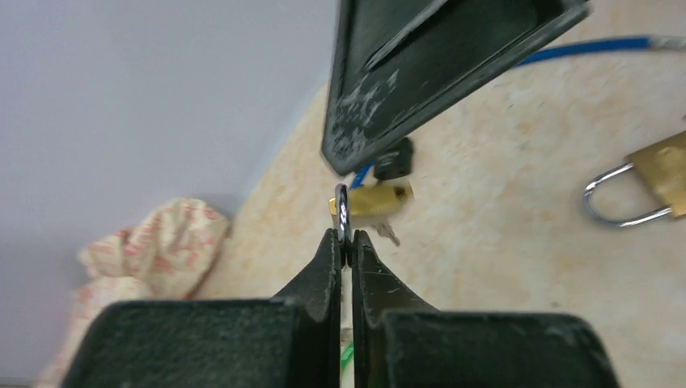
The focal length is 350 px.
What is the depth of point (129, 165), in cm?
57.0
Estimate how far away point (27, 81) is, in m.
0.470
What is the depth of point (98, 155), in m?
0.542
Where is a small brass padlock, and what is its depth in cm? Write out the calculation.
Location: (658, 162)
Edges: (631, 153), (645, 222)
Size in the image = sqrt((645 - 631)^2 + (222 - 153)^2) = 70 px
Actual size ≈ 6.1 cm
Depth = focal length * actual size / size in the image = 350 * 6.1 / 70 = 30.5 cm
